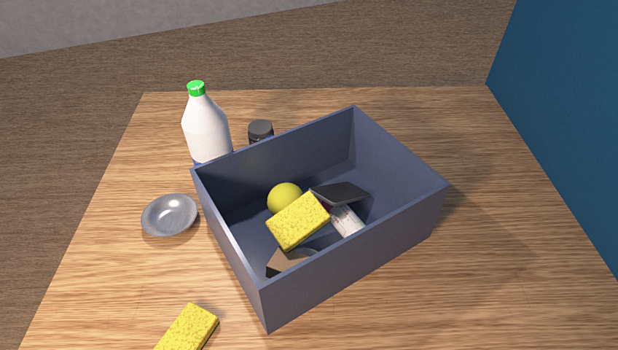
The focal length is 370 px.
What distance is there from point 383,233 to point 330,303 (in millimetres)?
173

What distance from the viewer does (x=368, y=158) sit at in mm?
897

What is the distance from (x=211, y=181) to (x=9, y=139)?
6.813ft

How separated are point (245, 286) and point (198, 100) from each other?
0.345m

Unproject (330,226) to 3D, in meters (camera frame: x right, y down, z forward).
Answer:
(0.048, 0.115, 0.834)

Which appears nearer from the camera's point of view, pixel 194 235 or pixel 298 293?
pixel 298 293

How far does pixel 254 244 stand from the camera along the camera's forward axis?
80.1 centimetres

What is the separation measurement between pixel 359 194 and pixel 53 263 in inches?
56.99

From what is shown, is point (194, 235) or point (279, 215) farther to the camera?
point (194, 235)

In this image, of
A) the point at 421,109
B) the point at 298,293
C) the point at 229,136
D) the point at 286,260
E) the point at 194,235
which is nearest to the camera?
the point at 298,293

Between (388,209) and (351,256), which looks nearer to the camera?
(351,256)

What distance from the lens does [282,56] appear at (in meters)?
2.826

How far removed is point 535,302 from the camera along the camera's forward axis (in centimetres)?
71.2

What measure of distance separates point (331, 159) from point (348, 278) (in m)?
0.333

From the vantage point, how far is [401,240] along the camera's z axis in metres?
0.738

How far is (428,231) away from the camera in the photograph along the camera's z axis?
0.789 m

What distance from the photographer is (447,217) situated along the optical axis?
85.4 cm

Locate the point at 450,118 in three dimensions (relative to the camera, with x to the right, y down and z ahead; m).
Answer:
(0.422, -0.168, 1.112)

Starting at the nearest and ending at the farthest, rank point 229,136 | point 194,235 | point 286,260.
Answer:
point 286,260
point 229,136
point 194,235

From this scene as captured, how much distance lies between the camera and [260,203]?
880mm

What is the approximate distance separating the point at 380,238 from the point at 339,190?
0.194 metres

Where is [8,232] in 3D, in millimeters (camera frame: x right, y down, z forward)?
(-1369, 264, 1700)

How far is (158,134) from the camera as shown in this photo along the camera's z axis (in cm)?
106.4
